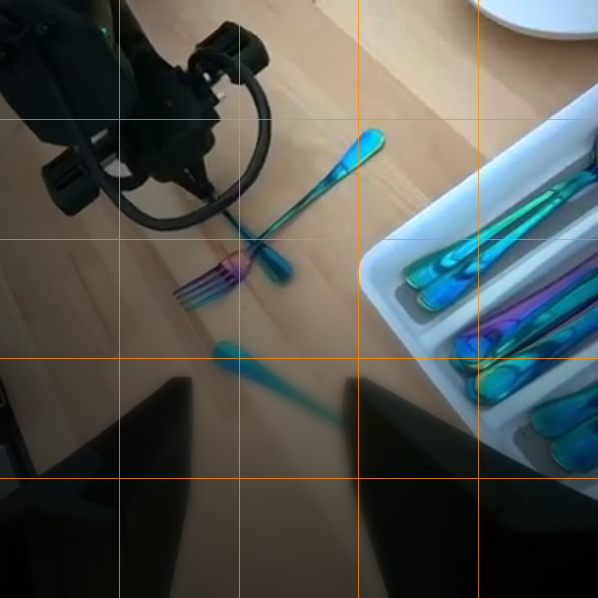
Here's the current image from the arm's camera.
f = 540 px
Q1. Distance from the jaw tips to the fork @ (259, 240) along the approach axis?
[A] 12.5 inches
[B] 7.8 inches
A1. A

